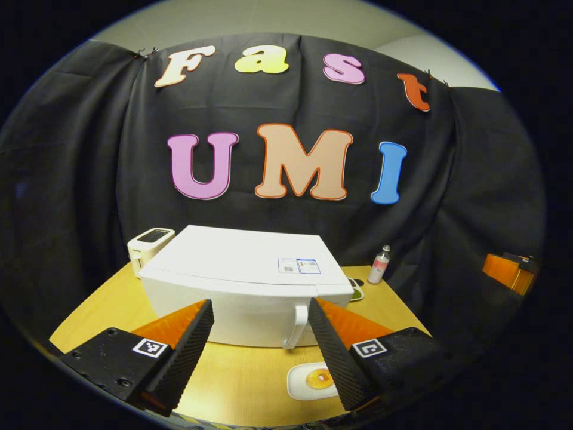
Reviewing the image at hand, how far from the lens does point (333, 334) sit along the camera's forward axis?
3.57 inches

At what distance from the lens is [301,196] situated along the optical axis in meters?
0.686

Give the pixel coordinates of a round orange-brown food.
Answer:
(319, 378)

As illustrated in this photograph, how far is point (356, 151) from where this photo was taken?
65.2cm

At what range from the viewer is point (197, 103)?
57.4 centimetres

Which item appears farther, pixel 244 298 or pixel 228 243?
pixel 228 243

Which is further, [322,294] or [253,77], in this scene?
[253,77]

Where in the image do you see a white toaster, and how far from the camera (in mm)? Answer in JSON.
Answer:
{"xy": [148, 243], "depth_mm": 508}

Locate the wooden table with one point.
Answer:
(238, 376)

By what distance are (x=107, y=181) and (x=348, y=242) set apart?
1078mm

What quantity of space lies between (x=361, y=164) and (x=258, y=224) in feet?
1.552

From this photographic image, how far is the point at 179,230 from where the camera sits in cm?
69.8

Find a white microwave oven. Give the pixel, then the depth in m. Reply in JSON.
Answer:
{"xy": [244, 280], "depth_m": 0.298}

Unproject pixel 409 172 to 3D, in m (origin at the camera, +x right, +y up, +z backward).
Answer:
(0.545, 0.209, -0.689)

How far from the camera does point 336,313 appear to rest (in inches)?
4.74

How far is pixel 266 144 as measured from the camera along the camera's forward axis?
62.8 centimetres

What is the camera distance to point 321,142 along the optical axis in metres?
0.627

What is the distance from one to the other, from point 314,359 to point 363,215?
0.595m

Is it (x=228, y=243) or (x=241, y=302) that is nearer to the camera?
(x=241, y=302)

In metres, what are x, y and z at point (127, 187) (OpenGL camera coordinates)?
(-0.684, 0.142, -0.610)

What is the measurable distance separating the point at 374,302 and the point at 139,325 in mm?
736
